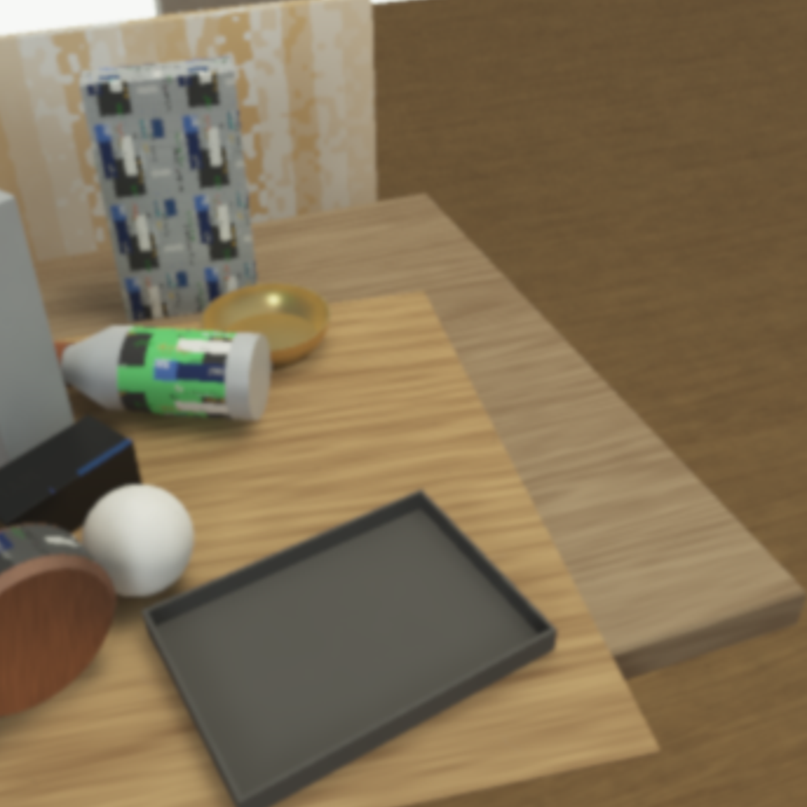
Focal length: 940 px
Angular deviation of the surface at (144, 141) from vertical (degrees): 0 deg
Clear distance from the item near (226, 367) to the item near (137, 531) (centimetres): 9 cm
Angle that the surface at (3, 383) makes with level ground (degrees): 90 deg
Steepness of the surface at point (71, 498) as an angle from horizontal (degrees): 89 deg
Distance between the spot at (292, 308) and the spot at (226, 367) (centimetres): 14 cm
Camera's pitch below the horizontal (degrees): 37 deg
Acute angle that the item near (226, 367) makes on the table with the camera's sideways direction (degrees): 7 deg
